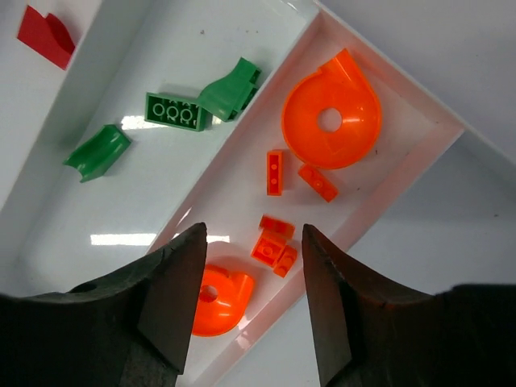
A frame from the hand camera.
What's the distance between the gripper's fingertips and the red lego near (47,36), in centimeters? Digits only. 15.4
